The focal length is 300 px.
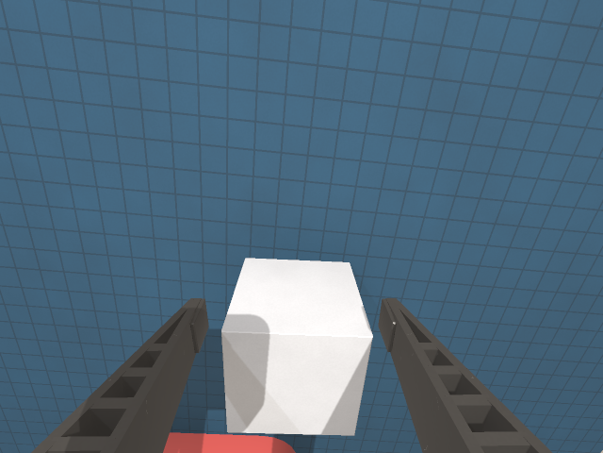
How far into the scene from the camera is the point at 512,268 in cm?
18.2

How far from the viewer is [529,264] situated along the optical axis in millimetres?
181

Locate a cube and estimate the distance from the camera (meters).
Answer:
[295,348], 0.124 meters

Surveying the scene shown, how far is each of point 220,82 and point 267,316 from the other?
10.9 cm

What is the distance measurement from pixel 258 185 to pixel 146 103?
0.07m

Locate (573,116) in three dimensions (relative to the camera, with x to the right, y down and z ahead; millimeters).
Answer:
(134, -54, 149)

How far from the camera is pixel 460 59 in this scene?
0.14 metres

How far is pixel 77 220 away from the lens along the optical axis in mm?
167

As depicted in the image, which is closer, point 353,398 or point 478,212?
point 353,398

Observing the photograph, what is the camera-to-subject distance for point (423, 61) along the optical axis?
139 mm

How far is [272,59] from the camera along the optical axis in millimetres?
138

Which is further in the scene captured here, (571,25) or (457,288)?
(457,288)

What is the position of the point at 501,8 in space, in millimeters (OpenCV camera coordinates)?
(87, -95, 131)

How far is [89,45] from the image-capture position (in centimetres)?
13.5

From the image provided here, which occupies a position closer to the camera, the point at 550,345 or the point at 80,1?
the point at 80,1

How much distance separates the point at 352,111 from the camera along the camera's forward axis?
0.481 ft

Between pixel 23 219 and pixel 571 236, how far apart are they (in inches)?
12.13

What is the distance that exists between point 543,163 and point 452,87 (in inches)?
2.57
